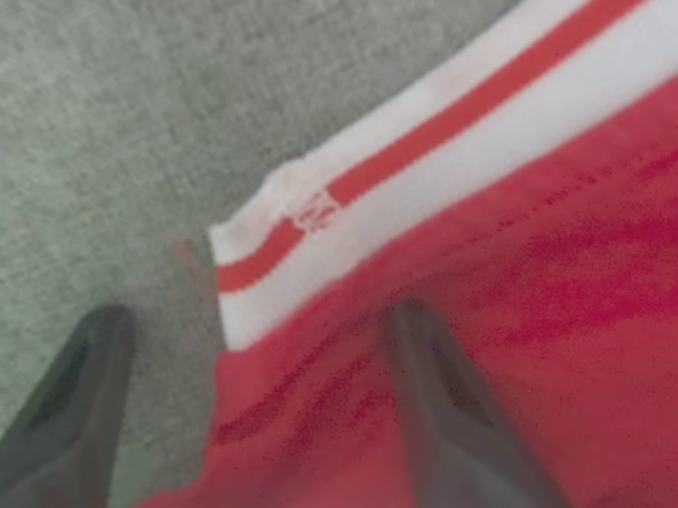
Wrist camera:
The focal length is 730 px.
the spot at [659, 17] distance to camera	84 mm.
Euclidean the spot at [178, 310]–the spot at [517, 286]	43 mm.
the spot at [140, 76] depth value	82 mm.
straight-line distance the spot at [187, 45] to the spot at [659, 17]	53 mm.
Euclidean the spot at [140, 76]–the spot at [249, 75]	12 mm.
